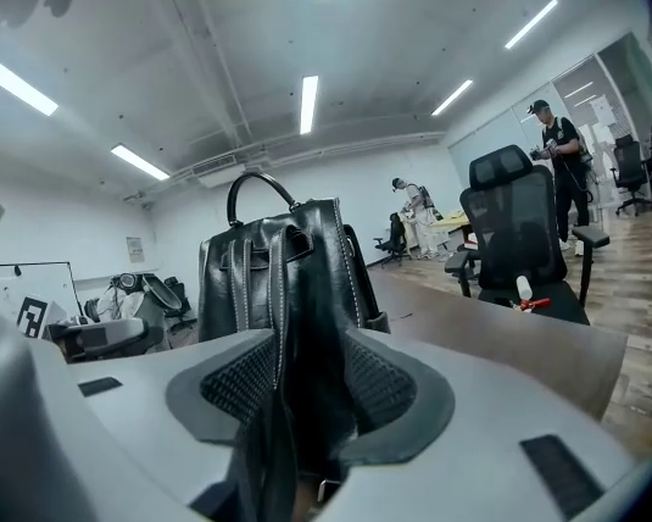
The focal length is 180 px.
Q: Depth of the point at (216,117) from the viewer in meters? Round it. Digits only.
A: 2.2
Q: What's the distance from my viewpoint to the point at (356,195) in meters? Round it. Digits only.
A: 4.2
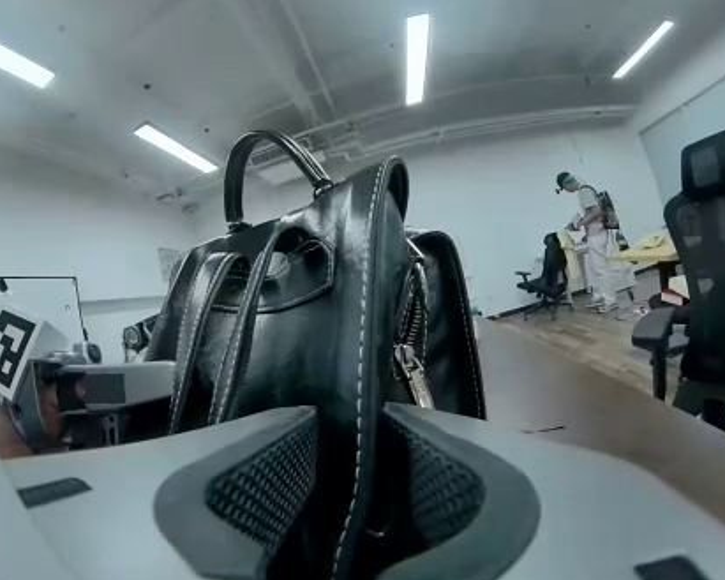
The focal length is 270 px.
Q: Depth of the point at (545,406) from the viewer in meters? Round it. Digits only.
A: 0.3
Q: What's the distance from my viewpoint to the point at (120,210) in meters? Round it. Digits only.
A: 2.9
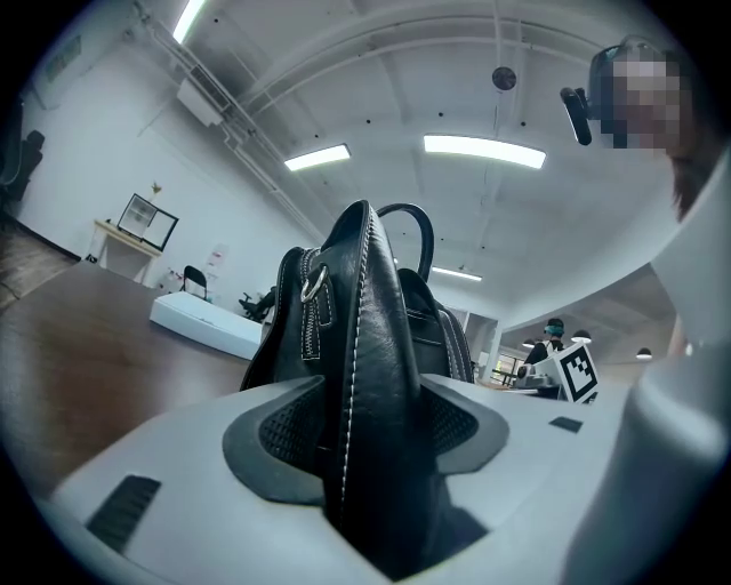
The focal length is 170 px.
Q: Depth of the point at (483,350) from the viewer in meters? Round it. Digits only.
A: 4.7
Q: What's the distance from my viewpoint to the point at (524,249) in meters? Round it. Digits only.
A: 3.3
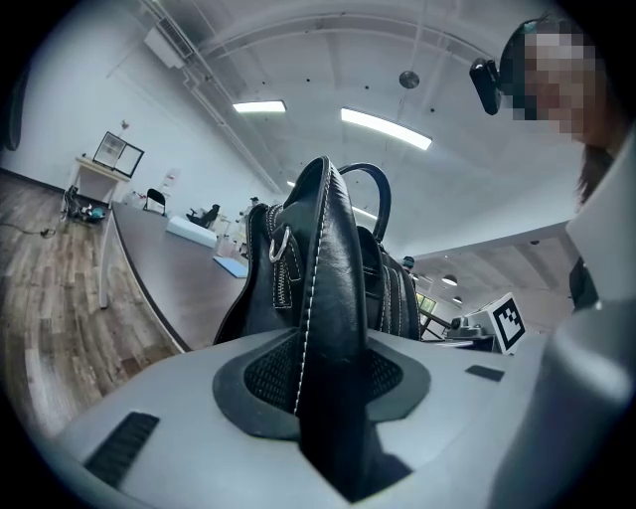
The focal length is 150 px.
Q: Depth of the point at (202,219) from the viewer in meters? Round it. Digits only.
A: 3.2
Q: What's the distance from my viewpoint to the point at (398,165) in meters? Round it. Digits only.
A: 3.2
